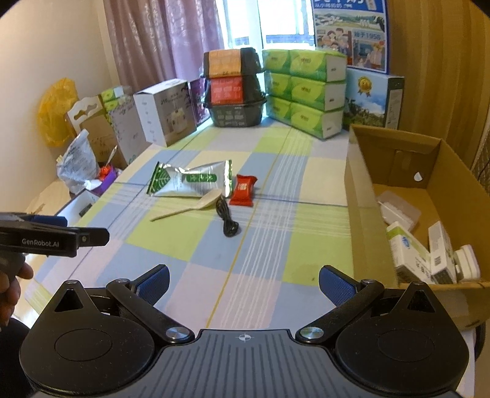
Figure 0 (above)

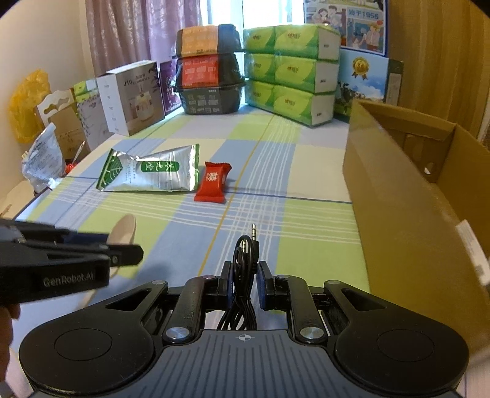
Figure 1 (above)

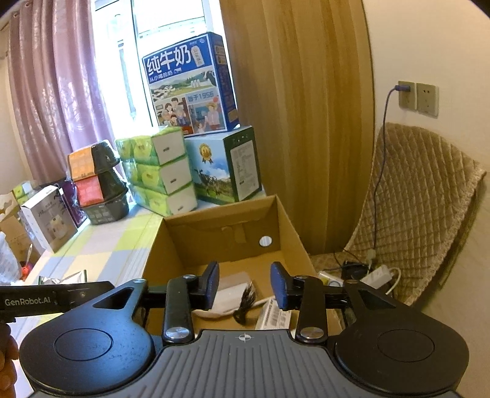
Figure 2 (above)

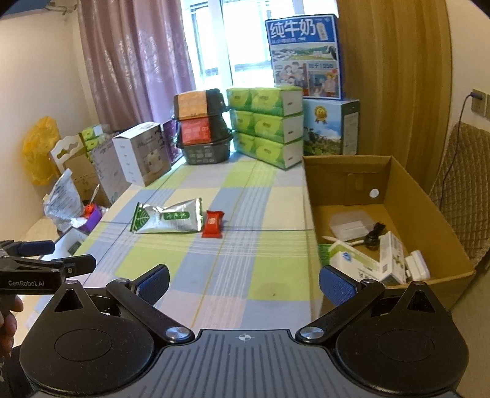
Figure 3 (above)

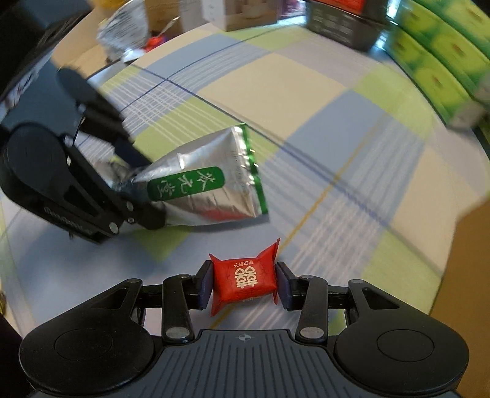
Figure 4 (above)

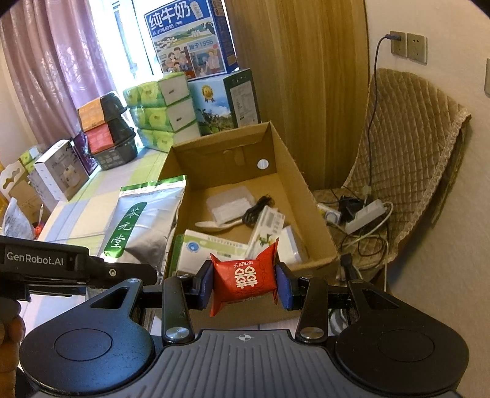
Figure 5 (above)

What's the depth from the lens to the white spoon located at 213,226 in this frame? 43 cm
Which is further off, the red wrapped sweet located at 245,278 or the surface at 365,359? the red wrapped sweet located at 245,278
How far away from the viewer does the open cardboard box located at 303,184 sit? 28 cm
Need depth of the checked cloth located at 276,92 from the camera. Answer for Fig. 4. 26 cm
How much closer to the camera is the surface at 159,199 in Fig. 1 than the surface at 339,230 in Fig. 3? 11 cm
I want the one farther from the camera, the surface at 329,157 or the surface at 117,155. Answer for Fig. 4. the surface at 329,157
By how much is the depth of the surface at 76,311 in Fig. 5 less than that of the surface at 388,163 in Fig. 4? 16 cm
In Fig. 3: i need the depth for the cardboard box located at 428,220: 29 cm
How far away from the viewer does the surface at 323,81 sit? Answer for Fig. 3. 57 cm
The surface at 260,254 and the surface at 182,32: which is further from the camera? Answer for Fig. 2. the surface at 182,32
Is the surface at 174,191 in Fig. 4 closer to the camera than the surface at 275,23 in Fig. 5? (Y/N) Y
